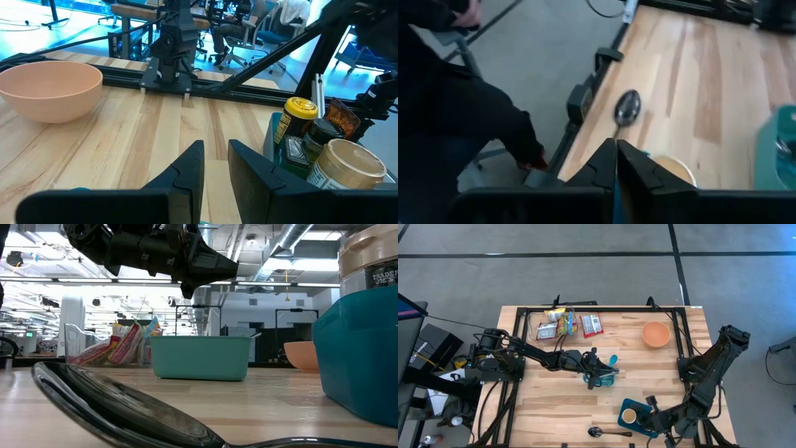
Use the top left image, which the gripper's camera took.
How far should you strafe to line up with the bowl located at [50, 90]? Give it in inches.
11.8 in left
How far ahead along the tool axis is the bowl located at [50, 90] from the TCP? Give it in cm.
~28.0 cm
